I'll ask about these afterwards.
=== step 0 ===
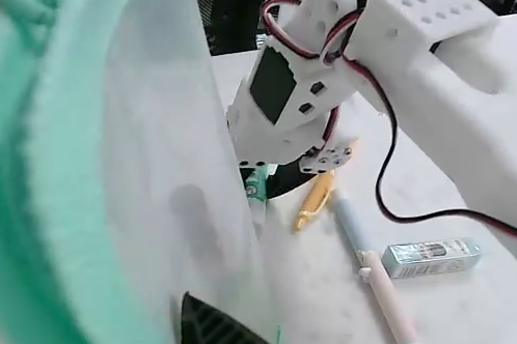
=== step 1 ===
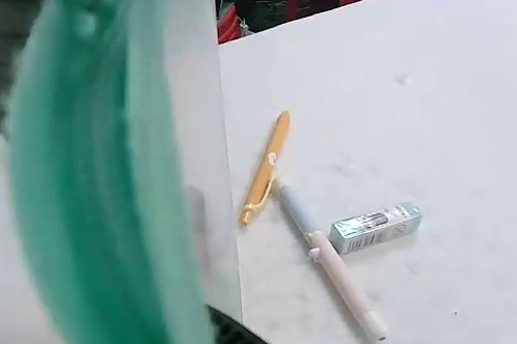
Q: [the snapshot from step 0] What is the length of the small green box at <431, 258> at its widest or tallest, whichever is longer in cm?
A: 6.1 centimetres
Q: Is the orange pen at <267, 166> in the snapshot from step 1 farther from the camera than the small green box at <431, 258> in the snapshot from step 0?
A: yes
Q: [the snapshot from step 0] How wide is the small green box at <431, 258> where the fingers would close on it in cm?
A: 2.0 centimetres
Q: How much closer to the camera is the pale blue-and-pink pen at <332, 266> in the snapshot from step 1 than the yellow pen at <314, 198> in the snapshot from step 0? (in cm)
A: 4.9 centimetres
